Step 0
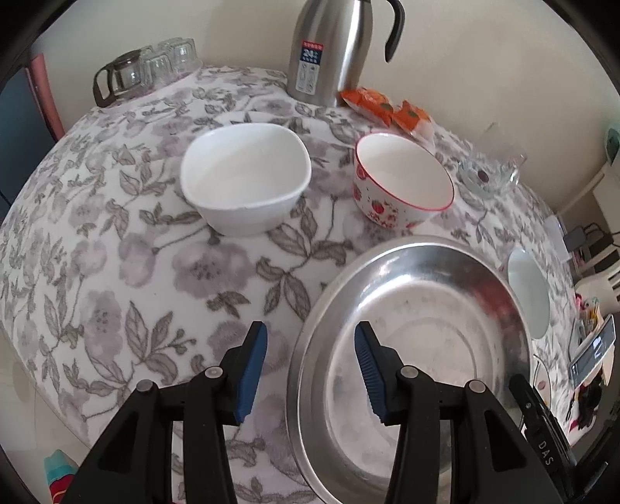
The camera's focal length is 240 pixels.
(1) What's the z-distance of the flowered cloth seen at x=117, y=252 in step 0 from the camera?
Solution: Roughly 18.9 cm.
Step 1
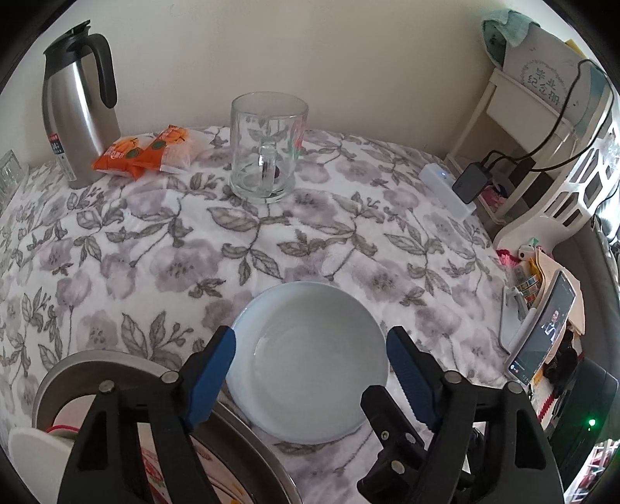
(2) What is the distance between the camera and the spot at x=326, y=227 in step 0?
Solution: Roughly 23.4 cm.
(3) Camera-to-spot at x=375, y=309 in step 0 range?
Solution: Roughly 17.5 cm.
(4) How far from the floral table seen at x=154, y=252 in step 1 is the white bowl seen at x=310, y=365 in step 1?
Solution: Roughly 19.2 cm.
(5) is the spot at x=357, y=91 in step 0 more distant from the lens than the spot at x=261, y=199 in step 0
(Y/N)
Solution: Y.
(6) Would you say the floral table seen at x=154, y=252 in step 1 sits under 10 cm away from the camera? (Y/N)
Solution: N.
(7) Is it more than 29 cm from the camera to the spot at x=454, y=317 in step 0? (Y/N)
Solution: N.
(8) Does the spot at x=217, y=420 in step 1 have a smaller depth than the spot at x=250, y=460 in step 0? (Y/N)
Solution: Y.
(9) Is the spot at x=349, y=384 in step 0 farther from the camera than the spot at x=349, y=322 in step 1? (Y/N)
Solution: N.
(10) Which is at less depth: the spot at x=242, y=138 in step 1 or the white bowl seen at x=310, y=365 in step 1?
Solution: The white bowl seen at x=310, y=365 in step 1.
